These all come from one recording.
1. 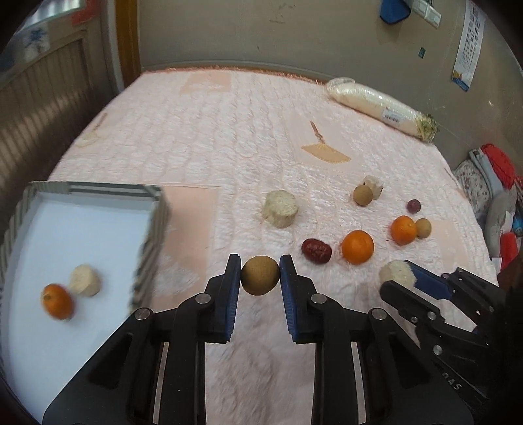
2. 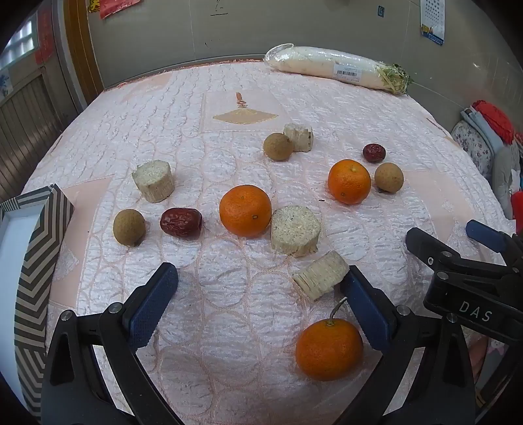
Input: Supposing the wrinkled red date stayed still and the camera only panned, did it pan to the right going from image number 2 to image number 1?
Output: no
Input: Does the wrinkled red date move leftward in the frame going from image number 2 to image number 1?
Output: no
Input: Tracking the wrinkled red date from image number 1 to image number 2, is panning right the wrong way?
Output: yes
